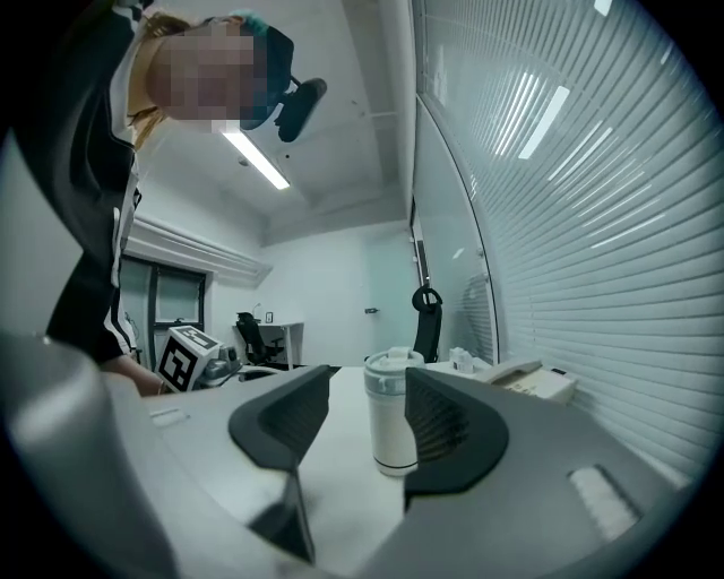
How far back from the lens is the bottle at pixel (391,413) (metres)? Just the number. 0.19
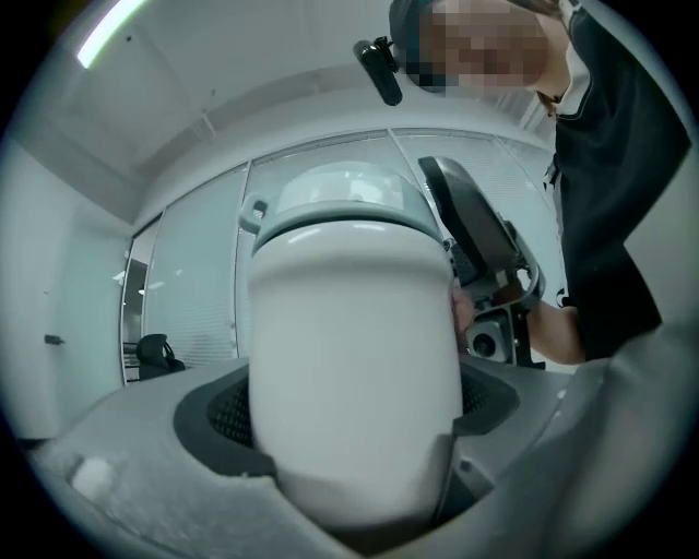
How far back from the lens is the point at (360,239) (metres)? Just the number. 0.06
